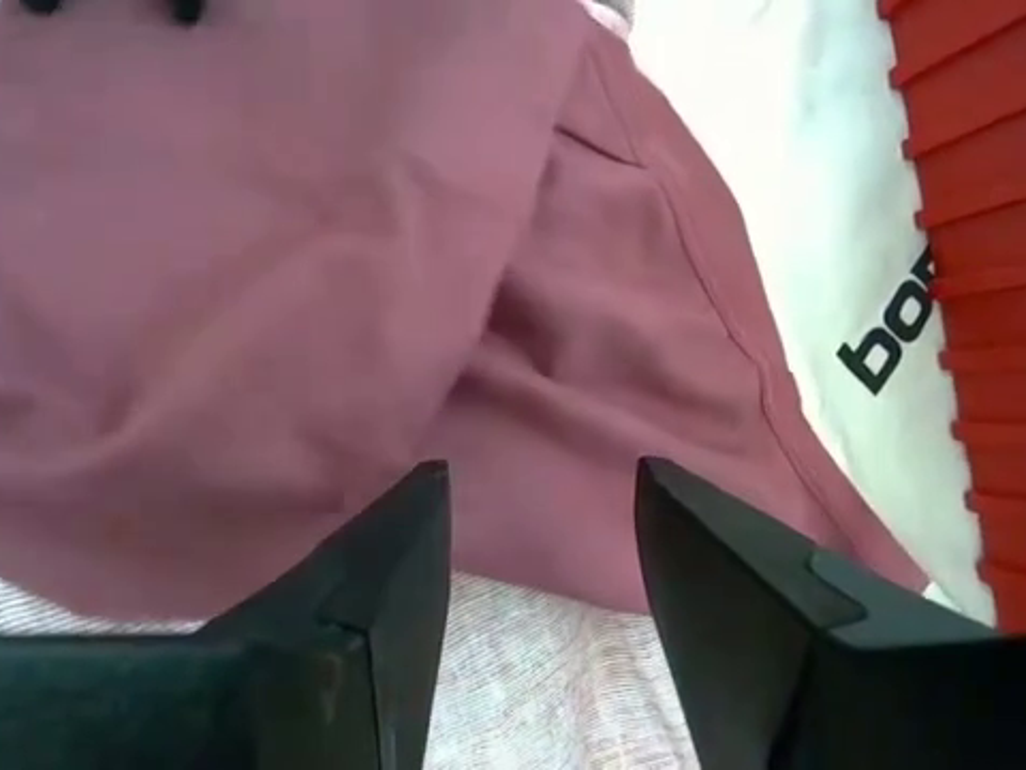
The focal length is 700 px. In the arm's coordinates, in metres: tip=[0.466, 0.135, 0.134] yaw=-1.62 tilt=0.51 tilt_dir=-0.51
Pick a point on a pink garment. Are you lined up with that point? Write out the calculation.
Pink garment: pixel (524, 386)
Spot straight below the gripper: (488, 491)
Offset right in the image ≈ 0.007 m
Offset up in the image ≈ 0.022 m
Image right, in the arm's axes = (cos(yaw), sin(yaw)) = (cos(-1.62), sin(-1.62)) = (-0.049, -0.999)
Image up, in the arm's axes = (-sin(yaw), cos(yaw)) = (0.999, -0.049)
Move = offset right · image right + offset up · image up = 0.007 · (-0.049, -0.999) + 0.022 · (0.999, -0.049) = (0.022, -0.008) m
Goal = tip + move = (0.466, 0.135) + (0.022, -0.008) = (0.488, 0.127) m
Distance to move = √(0.022² + (-0.008)²) = 0.023 m
Lined up (within 0.02 m)? 0.023 ≥ 0.02, so no
